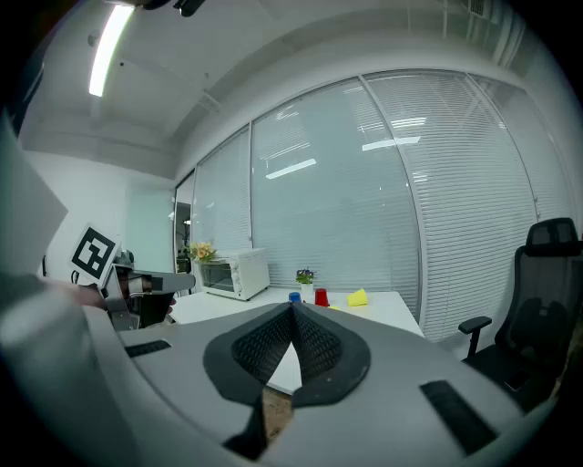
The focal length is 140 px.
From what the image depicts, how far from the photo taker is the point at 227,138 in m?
1.294

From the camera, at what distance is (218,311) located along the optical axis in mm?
543

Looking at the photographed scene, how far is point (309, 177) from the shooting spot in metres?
0.849

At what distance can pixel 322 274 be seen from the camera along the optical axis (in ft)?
2.572

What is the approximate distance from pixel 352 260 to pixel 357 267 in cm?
5.0

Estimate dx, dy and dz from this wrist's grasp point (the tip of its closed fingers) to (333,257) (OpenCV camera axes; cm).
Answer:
(24.2, 8.7, 65.4)

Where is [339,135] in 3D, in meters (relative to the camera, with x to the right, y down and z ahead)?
(0.303, -0.634, 0.760)

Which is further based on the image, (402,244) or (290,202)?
(290,202)

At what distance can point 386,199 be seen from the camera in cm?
63.5

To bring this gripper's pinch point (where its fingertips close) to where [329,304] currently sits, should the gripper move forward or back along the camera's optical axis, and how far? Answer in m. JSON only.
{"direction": "forward", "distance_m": 0.452}

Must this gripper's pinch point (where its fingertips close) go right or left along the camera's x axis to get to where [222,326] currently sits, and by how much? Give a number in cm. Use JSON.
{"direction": "left", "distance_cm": 3.0}

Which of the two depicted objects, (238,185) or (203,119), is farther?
(203,119)

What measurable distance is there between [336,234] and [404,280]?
1.447ft

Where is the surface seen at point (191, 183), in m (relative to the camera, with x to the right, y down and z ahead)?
(-1.500, -0.733, 1.716)

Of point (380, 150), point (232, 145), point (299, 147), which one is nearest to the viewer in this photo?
point (380, 150)

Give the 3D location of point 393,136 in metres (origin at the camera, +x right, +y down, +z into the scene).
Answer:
(0.583, -0.557, 0.589)

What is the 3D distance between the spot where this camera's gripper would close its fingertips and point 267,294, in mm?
753

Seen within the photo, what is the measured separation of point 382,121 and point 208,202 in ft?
5.605

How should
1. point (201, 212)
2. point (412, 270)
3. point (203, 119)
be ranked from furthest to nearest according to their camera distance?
point (203, 119) → point (201, 212) → point (412, 270)

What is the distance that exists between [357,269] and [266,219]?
26.88 inches

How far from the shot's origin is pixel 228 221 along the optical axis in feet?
3.879

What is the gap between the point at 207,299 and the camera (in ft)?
2.232

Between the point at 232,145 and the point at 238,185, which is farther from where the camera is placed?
the point at 232,145

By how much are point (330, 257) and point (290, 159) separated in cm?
72.8

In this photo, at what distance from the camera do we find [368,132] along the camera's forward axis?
671mm

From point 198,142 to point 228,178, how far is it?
1.279 m

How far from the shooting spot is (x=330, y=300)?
61.3 centimetres
